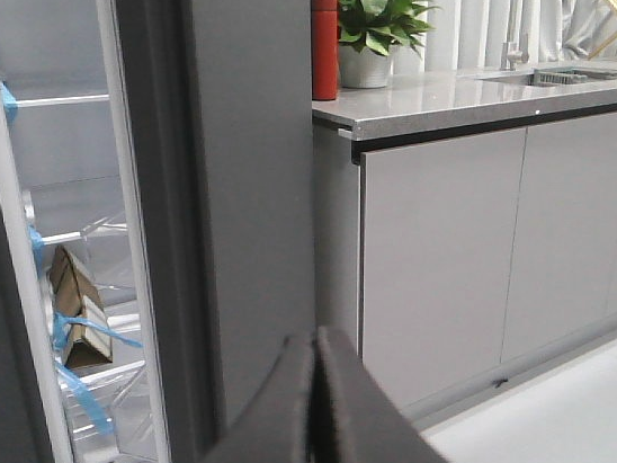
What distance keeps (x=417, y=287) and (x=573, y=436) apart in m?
0.569

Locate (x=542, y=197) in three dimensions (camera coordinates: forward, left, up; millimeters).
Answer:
(1479, -628, 91)

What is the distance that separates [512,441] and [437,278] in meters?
0.456

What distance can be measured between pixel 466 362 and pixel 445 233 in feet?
1.303

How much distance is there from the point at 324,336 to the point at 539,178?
1482 mm

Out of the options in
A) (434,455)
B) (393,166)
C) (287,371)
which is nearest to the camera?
(434,455)

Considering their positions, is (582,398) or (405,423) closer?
(405,423)

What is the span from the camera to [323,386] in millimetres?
94

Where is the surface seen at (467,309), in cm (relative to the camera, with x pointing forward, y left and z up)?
(145.4, -41.9, -20.4)

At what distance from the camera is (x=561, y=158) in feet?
4.833

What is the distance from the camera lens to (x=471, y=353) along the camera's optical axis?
1504 millimetres

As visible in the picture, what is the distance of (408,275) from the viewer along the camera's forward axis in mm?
1310

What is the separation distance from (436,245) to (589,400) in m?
0.673

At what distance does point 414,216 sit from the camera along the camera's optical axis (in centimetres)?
126.8

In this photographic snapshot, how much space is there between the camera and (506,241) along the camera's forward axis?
1466 millimetres

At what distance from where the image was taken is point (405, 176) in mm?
1211

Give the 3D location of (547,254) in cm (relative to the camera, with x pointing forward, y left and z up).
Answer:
(156.2, -67.8, -6.3)

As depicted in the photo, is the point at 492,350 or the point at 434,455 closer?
the point at 434,455

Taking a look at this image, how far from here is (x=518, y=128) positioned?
4.467 feet

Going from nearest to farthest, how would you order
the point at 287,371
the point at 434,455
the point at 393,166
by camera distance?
the point at 434,455, the point at 287,371, the point at 393,166

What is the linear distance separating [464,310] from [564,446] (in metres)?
0.403

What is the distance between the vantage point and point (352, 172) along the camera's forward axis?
1.132 m

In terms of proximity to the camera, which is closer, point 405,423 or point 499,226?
point 405,423
